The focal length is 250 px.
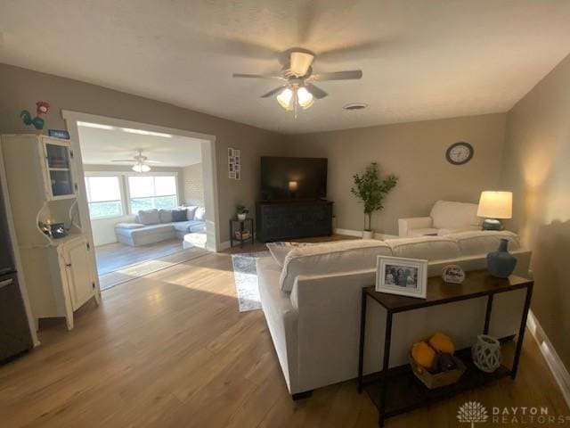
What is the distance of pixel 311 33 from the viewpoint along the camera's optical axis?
5.74ft

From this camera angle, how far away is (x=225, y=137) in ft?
14.7

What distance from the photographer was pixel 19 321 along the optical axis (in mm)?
1875

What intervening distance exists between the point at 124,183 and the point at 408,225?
6.97 m

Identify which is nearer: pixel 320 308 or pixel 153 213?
pixel 320 308

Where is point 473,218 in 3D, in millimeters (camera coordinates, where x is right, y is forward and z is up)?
(2935, 3820, -62)

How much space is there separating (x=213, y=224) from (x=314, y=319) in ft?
11.3

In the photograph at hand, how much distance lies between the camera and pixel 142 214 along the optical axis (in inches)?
251

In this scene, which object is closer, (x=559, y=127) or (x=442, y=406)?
(x=442, y=406)

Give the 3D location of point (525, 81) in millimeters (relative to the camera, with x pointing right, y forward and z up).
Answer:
(2625, 2672, 1441)

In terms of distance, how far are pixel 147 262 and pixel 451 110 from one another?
18.3 feet

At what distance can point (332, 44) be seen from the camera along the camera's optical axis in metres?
1.90

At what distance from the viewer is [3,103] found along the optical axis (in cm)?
212

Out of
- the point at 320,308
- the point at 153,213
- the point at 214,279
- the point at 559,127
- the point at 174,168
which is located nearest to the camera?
the point at 320,308

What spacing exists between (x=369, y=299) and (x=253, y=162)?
4210mm

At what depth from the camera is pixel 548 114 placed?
2.35 meters

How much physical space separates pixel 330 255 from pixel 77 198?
8.88 ft

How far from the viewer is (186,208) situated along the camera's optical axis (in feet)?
23.4

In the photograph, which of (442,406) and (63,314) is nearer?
(442,406)

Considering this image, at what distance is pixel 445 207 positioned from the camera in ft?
13.8

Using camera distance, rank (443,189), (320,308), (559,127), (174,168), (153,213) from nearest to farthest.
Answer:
(320,308)
(559,127)
(443,189)
(153,213)
(174,168)

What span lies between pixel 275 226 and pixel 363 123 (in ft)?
8.96

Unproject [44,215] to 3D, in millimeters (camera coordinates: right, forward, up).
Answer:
(-2293, 2334, -13)
